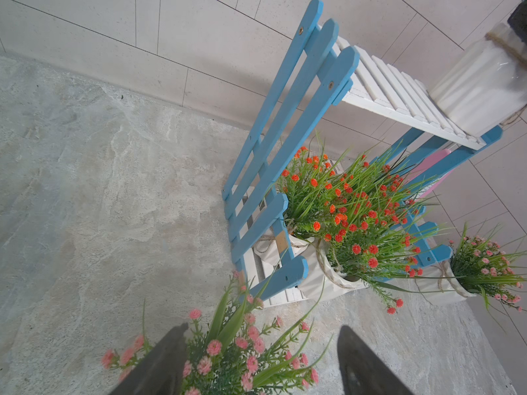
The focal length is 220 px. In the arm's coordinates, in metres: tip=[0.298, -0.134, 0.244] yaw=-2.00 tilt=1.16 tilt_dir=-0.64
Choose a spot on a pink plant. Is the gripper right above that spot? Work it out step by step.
Pink plant: at (215, 344)
Where the gripper would land: (212, 349)
Gap right in the picture ≈ 0.002 m
Gap up in the picture ≈ 0.003 m
Picture right, in the arm's axes = (cos(yaw), sin(yaw)) = (cos(-2.00), sin(-2.00)) = (-0.416, -0.909)
Picture up, in the arm's axes = (-sin(yaw), cos(yaw)) = (0.909, -0.416)
Move = gap right × picture right + gap up × picture up = 0.002 × (-0.416, -0.909) + 0.003 × (0.909, -0.416) = (0.002, -0.003) m
Goal = tip + move = (0.298, -0.134) + (0.002, -0.003) = (0.300, -0.137) m
Length of the move = √(0.002² + (-0.003)²) = 0.004 m
Lined up (within 0.02 m)? 0.004 < 0.02, so yes
